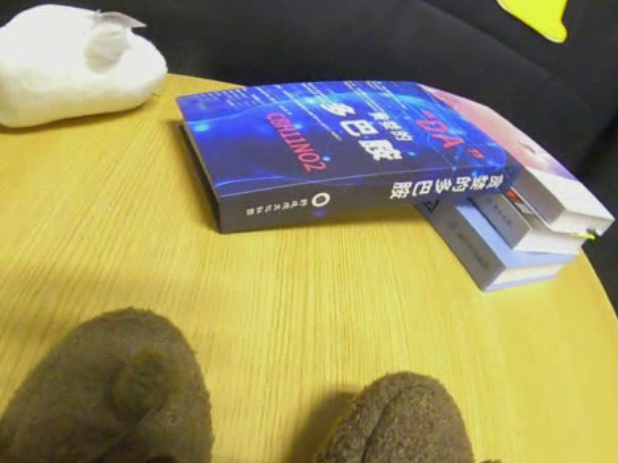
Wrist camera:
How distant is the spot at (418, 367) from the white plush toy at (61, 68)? 37.3 cm
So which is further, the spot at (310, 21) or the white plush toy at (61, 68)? the spot at (310, 21)
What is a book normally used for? A book is normally used for reading.
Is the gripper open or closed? The gripper is open.
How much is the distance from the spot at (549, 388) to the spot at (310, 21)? 56.6 cm
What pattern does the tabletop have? The tabletop has a light wood-grain pattern.
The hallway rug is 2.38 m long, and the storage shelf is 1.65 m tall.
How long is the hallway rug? The hallway rug is 2.38 m long.
